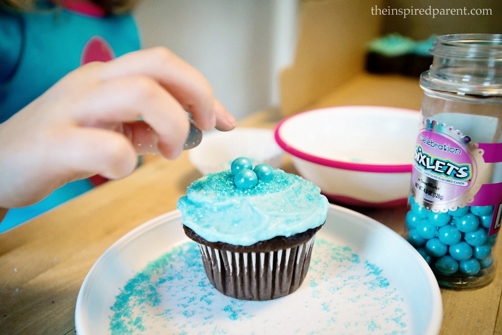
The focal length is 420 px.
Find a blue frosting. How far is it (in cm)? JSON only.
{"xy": [252, 208], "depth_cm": 19.9}
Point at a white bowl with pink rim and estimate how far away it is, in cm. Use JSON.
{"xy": [354, 152], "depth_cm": 31.6}
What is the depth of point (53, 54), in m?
0.38
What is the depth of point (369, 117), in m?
0.33
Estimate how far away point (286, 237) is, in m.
0.20
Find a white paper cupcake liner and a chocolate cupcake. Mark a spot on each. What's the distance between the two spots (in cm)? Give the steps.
White paper cupcake liner: at (257, 271), depth ≈ 20.7 cm
Chocolate cupcake: at (254, 229), depth ≈ 19.1 cm
Difference across the image ≈ 2.3 cm
Depth difference = 20.7 − 19.1 = 1.6 cm
Distance = √(difference across the image² + depth difference²) = √(2.3² + 1.6²) = 2.8 cm
